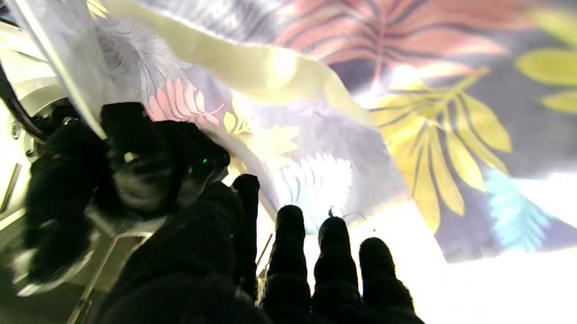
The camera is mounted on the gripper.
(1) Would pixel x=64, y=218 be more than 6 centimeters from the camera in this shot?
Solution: Yes
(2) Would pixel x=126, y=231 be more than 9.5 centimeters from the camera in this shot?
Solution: Yes
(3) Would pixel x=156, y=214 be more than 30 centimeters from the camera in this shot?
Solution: No
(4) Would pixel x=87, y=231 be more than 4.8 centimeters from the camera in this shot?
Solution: Yes
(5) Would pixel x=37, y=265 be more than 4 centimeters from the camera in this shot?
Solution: Yes
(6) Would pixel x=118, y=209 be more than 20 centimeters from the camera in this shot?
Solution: No
